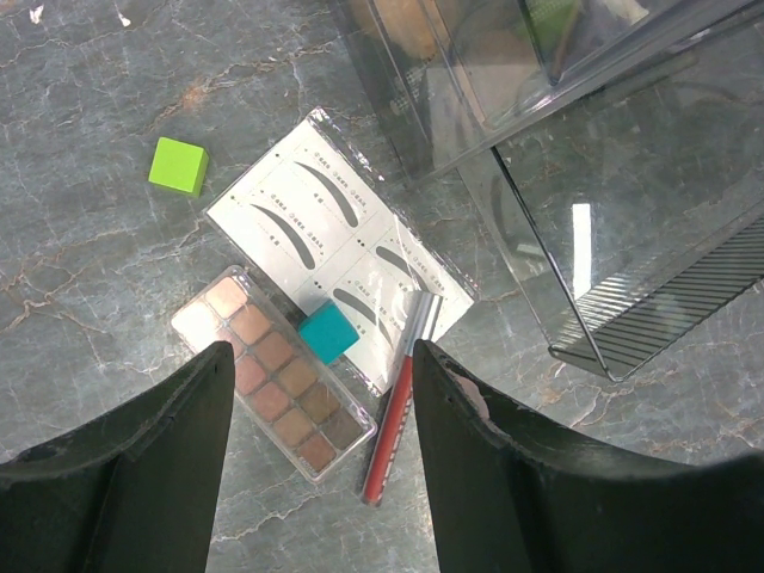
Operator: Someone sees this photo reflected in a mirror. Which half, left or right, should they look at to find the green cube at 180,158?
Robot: Right
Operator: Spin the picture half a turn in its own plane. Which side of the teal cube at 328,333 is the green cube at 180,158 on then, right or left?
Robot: Right
